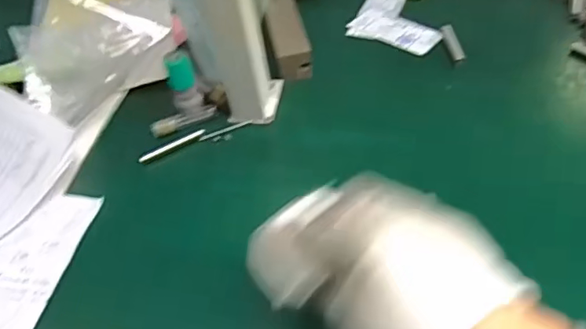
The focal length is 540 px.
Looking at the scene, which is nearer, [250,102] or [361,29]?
[250,102]

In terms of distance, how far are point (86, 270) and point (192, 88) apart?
191 mm

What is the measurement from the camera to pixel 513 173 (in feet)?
1.45

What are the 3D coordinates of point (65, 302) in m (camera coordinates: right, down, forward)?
(-0.160, 0.099, 0.383)

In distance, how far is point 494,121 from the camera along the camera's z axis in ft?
1.53

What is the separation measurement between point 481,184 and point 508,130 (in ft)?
0.18

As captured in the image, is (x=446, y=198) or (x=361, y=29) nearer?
(x=446, y=198)

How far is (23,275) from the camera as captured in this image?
0.41 m

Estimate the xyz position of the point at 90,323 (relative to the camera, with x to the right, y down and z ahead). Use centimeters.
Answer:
(-14.1, 11.2, 37.7)

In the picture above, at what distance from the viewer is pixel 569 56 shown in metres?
0.50

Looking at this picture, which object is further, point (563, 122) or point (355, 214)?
point (563, 122)

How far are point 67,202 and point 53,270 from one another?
0.06 meters

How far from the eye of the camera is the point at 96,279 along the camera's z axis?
1.304ft

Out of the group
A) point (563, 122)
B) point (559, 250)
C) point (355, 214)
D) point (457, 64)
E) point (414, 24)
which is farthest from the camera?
point (414, 24)

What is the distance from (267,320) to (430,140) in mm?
213

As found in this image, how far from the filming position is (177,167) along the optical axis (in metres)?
0.47

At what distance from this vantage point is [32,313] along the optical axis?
37.9 centimetres

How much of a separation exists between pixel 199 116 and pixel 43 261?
0.18m

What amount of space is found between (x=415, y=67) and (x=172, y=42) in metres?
0.25

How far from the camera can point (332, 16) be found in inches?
23.92

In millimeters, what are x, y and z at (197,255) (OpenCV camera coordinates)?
(-74, 72, 423)

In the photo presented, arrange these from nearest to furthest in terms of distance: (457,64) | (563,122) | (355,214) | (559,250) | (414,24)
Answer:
(355,214) < (559,250) < (563,122) < (457,64) < (414,24)

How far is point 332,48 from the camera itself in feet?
1.84
